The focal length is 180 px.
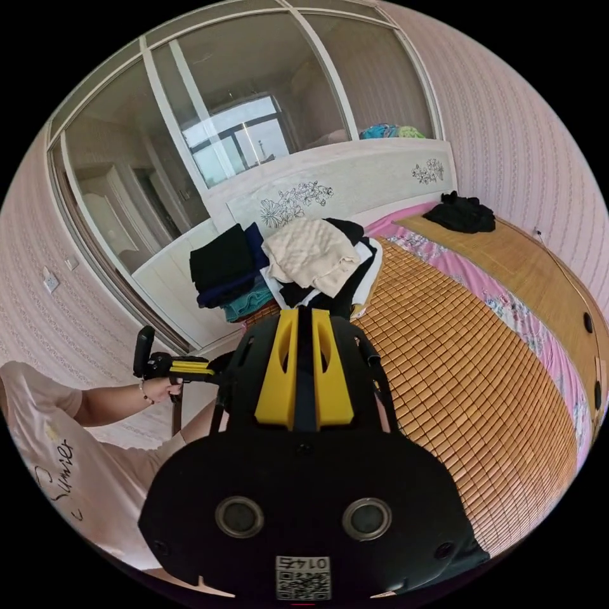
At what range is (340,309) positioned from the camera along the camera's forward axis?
45.8cm

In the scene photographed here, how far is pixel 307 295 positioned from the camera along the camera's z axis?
474 millimetres
